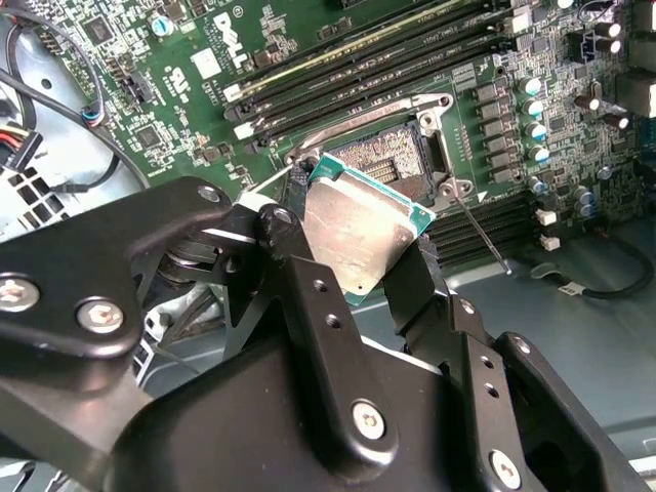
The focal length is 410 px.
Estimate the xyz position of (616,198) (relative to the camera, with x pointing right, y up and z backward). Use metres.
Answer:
(0.185, 0.029, -0.256)

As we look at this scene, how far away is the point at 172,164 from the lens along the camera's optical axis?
250 millimetres

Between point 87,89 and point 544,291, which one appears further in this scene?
point 544,291

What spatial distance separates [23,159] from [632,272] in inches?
13.44

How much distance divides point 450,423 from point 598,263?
8.65 inches

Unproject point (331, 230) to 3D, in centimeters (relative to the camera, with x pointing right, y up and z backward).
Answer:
(0.2, 0.5, -14.5)

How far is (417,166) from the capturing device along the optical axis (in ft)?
0.80

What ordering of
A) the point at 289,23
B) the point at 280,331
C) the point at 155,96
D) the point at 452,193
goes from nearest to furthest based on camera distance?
the point at 280,331 → the point at 289,23 → the point at 155,96 → the point at 452,193

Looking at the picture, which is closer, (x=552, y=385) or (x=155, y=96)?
(x=552, y=385)

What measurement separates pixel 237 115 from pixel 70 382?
0.18 m

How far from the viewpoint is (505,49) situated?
204mm

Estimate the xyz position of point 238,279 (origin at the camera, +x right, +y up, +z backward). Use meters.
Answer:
(-0.025, -0.010, -0.116)

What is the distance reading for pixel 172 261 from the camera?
106 mm

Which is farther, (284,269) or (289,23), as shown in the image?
(289,23)

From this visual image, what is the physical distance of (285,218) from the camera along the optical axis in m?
0.12

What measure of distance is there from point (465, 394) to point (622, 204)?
0.24m

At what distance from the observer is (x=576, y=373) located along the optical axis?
0.20 m

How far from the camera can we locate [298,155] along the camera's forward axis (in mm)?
241

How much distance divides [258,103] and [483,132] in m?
0.13

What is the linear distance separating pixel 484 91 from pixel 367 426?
209mm

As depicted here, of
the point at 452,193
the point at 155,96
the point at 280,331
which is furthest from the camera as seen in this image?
the point at 452,193

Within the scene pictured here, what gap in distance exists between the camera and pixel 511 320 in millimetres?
242

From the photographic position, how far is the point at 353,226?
143 mm
